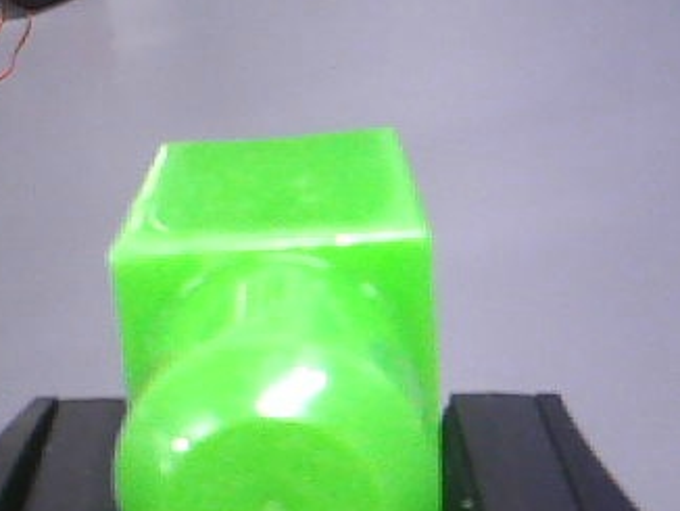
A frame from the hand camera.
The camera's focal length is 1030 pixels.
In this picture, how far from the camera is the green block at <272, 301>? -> I'd estimate 96 millimeters.
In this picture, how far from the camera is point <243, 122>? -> I'd estimate 1928 millimeters.
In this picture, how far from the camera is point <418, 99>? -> I'd estimate 1951 millimeters.
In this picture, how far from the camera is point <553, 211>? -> I'd estimate 1729 millimeters.
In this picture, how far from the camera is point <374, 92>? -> I'd estimate 1974 millimeters.
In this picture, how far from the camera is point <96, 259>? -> I'd estimate 1680 millimeters.
